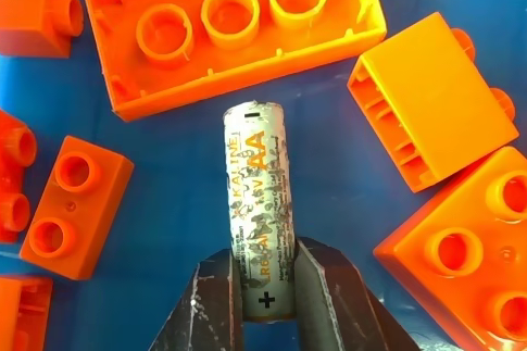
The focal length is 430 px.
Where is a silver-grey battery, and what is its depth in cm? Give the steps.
Location: (262, 229)
Edge pixels: (253, 101), (268, 321)
Size in pixels = sqrt((268 - 253)**2 + (321 - 101)**2) = 221 px
True size ~ 5.0 cm
Distance from the camera = focal length * true size / size in pixels = 430 * 5.0 / 221 = 9.7 cm
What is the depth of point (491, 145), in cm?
8.9
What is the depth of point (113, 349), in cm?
10.6
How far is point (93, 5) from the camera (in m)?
0.100
